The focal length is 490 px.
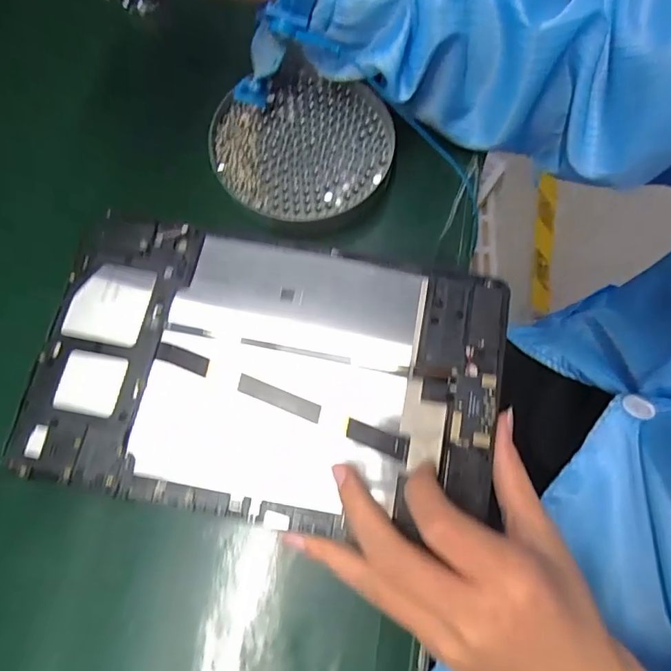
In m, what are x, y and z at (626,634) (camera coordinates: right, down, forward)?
(0.192, 0.198, 0.316)

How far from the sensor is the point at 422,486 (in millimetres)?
221

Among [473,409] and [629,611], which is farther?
[629,611]

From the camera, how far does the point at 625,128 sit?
10.88 inches

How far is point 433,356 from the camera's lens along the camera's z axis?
0.872ft

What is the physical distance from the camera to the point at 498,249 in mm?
1062

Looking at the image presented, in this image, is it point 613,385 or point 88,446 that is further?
point 613,385

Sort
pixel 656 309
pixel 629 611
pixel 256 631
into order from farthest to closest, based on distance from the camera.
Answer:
pixel 656 309 > pixel 629 611 > pixel 256 631

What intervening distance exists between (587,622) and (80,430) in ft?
0.84

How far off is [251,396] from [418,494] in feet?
0.33

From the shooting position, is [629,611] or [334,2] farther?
[629,611]

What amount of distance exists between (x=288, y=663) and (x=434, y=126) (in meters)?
0.32

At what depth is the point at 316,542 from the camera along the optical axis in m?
0.24

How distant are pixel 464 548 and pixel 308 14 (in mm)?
277

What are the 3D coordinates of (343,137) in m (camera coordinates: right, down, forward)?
(0.006, -0.129, 0.322)

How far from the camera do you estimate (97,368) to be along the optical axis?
0.27 m

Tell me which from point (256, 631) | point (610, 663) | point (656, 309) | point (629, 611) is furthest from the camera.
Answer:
point (656, 309)

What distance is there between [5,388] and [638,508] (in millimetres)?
537

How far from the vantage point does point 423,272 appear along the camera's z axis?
281mm

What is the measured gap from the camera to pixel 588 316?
0.44m

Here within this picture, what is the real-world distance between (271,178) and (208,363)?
0.13 meters

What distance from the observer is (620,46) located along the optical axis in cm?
27.3

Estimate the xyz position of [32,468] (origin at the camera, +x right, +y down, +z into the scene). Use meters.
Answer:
(-0.150, 0.066, 0.252)
